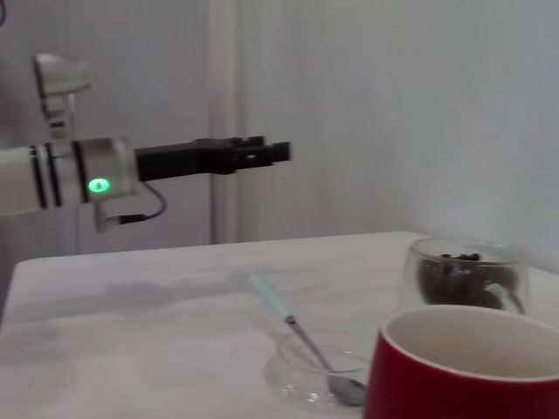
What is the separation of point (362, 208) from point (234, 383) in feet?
2.42

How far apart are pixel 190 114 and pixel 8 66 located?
514 millimetres

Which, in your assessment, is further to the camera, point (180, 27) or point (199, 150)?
point (180, 27)

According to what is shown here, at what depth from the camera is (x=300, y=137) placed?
1305 mm

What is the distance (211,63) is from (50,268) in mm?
1211

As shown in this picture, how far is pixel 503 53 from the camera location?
28.54 inches

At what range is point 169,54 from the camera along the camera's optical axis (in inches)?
63.62

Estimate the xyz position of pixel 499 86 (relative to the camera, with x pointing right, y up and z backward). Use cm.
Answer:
(29.5, 17.1, -73.6)

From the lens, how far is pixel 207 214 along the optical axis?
179.6 centimetres

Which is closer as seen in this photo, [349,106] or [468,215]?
[468,215]

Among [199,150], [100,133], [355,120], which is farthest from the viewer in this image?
[100,133]

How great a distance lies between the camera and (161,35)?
5.234 ft

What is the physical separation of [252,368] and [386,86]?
2.301ft

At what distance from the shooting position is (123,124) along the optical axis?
1596 mm

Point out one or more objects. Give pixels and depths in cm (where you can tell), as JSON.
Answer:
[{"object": "glass", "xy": [467, 275]}, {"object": "spoon", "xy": [294, 326], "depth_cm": 38.7}, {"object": "red cup", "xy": [463, 367]}, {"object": "vertical post", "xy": [224, 105], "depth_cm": 178.0}]

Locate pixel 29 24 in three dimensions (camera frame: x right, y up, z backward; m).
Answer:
(-0.693, 0.503, -1.443)

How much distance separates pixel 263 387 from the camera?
0.37 metres

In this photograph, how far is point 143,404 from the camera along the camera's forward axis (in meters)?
0.35
